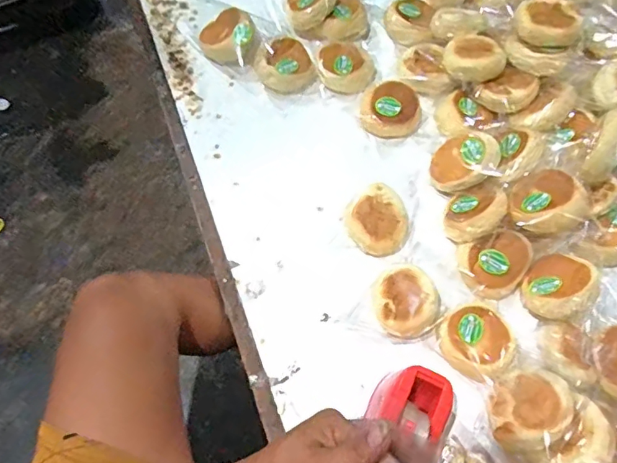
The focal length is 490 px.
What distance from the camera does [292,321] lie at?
2.116 feet

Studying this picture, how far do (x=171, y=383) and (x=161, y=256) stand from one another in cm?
53.2

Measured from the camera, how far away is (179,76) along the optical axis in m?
0.795

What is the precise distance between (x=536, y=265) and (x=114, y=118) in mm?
926

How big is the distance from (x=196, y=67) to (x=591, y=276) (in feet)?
2.146

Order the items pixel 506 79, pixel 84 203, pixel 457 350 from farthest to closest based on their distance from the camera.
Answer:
1. pixel 84 203
2. pixel 506 79
3. pixel 457 350

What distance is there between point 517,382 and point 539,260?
0.172 meters

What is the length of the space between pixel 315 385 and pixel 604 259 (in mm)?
430

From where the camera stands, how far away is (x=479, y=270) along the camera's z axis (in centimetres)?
64.4

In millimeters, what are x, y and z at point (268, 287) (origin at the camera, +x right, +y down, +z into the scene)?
(-54, 76, 662)

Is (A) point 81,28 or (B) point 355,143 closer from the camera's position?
(B) point 355,143

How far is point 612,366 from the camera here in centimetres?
56.2

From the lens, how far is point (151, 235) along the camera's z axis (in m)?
1.022

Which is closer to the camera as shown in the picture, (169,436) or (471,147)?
(169,436)

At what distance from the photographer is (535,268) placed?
2.110 ft

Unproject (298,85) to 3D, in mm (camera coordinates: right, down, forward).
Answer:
(-15, -235, 789)

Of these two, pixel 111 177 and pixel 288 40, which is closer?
pixel 288 40

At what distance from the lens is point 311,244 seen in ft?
2.294

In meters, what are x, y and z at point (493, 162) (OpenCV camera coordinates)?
(0.256, -0.096, 0.679)

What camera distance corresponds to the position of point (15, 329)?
3.078ft

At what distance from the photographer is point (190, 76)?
800mm

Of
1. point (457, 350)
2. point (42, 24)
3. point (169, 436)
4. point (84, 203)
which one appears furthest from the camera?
point (42, 24)

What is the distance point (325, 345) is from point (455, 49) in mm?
489
